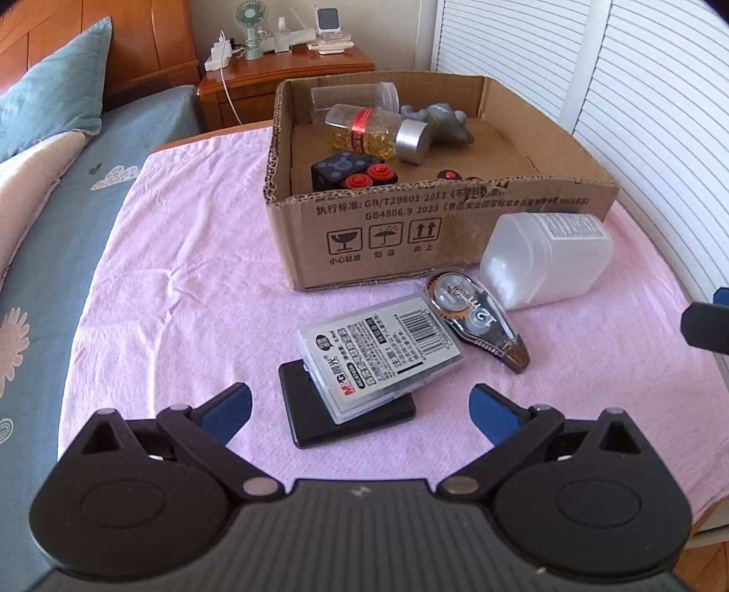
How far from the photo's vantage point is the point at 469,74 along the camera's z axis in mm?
859

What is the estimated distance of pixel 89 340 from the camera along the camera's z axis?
8.04 inches

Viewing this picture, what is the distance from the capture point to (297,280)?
21.5cm

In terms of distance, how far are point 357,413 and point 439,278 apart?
10.8cm

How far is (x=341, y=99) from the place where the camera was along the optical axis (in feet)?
1.006

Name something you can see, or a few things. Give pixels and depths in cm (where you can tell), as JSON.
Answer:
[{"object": "cardboard box", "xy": [410, 232], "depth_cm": 19.8}, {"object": "flat black slab", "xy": [323, 425], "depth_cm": 17.0}, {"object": "gold-filled bottle", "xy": [379, 132], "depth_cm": 26.5}, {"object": "correction tape dispenser", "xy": [478, 321], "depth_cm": 20.5}, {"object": "white plastic bottle", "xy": [546, 259], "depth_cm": 17.3}, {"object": "clear plastic refill case", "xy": [382, 353]}]

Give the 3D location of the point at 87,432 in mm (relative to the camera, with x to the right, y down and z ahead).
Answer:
(-74, 34, 65)

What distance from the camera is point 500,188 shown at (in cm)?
17.8

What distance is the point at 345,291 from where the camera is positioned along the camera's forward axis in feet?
0.750

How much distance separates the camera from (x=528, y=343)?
20.6 cm

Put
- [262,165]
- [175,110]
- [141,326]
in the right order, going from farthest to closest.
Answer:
[175,110]
[262,165]
[141,326]

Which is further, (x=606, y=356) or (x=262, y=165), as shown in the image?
(x=262, y=165)

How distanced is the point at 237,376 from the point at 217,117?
0.848 meters

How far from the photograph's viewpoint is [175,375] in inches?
7.58

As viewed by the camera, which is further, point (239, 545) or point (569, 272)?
point (569, 272)

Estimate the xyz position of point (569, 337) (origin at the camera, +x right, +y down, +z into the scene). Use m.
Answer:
(0.149, 0.022, 0.208)

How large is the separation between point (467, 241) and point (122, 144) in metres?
0.768

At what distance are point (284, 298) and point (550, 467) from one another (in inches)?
7.66
